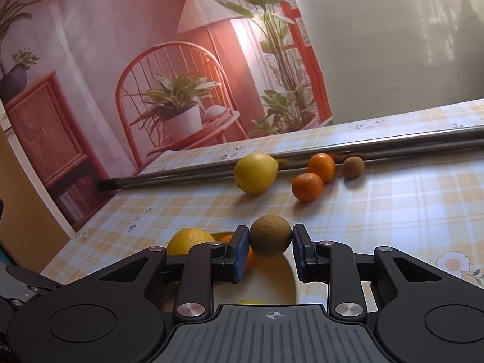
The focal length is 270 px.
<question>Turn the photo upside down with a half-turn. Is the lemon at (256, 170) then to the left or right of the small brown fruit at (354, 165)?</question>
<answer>Right.</answer>
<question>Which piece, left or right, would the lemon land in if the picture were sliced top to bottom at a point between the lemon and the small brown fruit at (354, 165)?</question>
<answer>Left.</answer>
